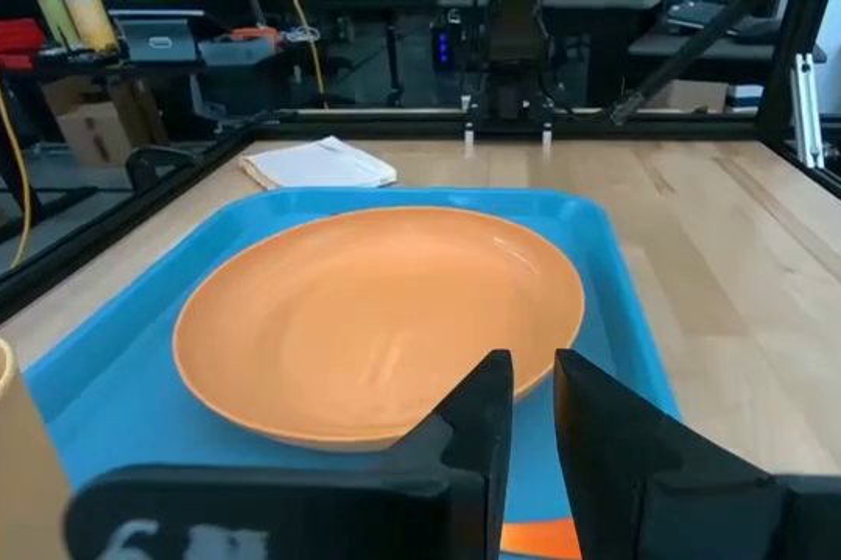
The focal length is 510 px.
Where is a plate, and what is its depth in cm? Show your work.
Pixel: (335, 327)
Edge pixels: (191, 391), (562, 255)
Size in pixels = sqrt((562 - 191)**2 + (391 - 255)**2) = 395 px
Actual size ~ 24.5 cm
Depth = focal length * actual size / size in pixels = 510 * 24.5 / 395 = 31.6 cm
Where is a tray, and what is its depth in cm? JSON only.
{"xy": [125, 417], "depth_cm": 28.1}
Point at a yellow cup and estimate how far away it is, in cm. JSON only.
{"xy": [24, 483], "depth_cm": 15.7}
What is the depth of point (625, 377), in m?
0.301
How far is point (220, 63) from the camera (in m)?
1.677
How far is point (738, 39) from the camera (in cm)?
101.5
